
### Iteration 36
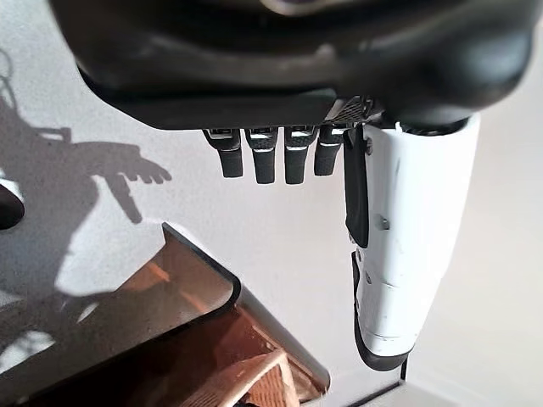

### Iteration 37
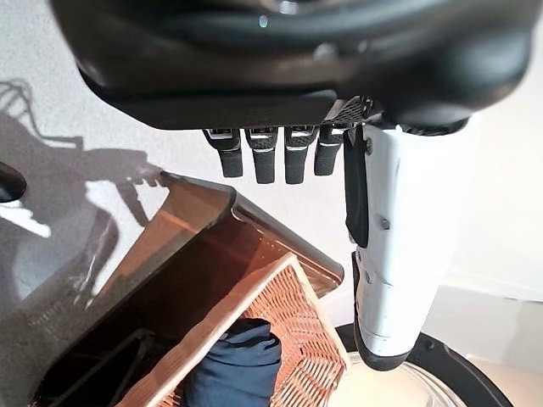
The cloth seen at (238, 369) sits 0.255 meters from the camera.
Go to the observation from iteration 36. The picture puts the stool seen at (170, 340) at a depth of 0.290 meters.
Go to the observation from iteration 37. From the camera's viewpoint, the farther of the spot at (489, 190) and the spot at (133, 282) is the spot at (489, 190).
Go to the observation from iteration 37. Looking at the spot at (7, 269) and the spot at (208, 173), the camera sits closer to the spot at (7, 269).
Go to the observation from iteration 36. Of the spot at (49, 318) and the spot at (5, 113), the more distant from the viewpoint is the spot at (49, 318).
